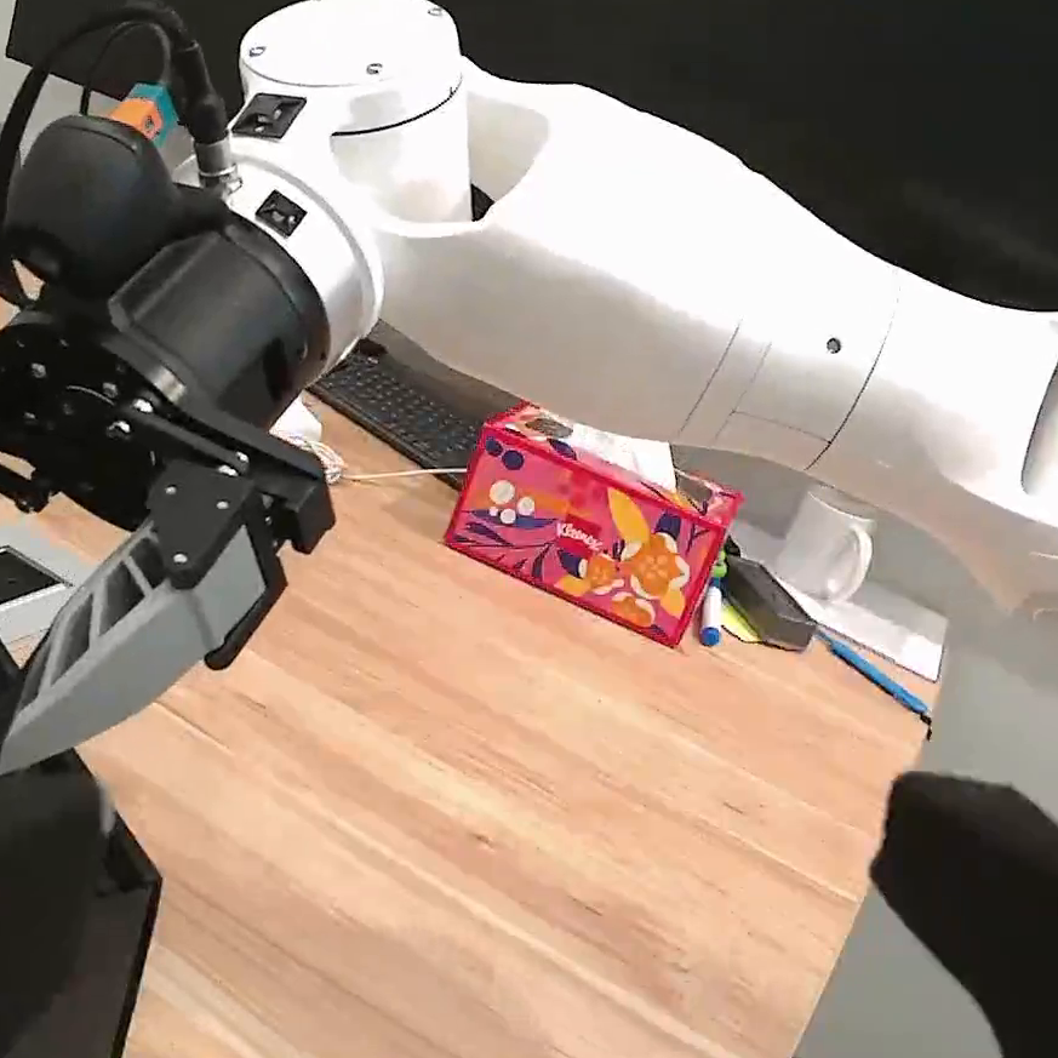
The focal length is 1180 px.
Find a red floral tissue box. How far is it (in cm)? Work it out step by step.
Location: (617, 543)
Endpoints: (469, 469), (711, 572)
Span in pixels = √((711 − 469)² + (572 − 469)²) = 263 px
Physical span ≈ 22.7 cm
Distance = focal length × physical span / span in pixels = 1180 × 22.7 / 263 = 101.8 cm
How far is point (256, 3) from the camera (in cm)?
139.6
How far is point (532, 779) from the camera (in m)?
0.761
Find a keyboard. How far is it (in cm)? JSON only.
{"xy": [434, 418], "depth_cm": 134.1}
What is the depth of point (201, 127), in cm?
33.2
